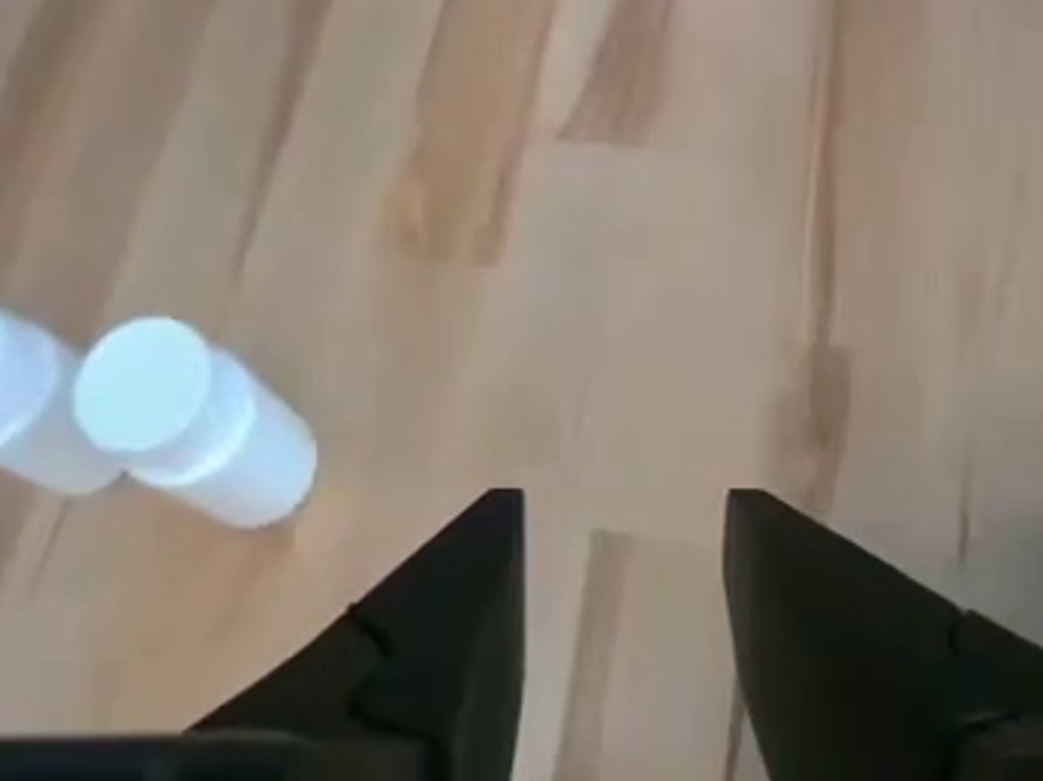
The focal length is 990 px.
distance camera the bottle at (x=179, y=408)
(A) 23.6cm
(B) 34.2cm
(A)
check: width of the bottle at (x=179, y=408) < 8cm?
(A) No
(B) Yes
(B)
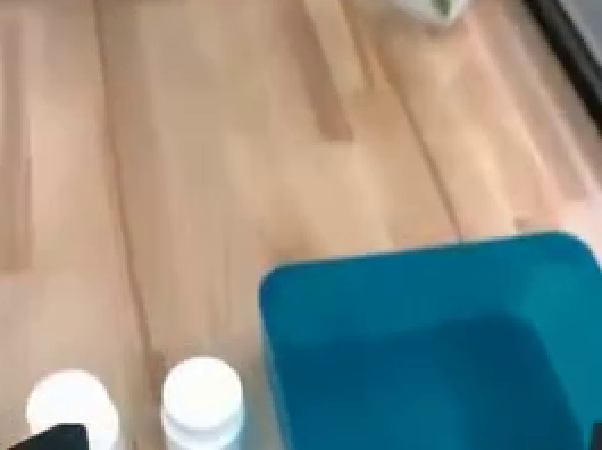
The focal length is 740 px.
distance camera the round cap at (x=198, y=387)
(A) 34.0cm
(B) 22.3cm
(A)
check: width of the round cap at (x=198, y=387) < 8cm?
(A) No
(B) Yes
(B)
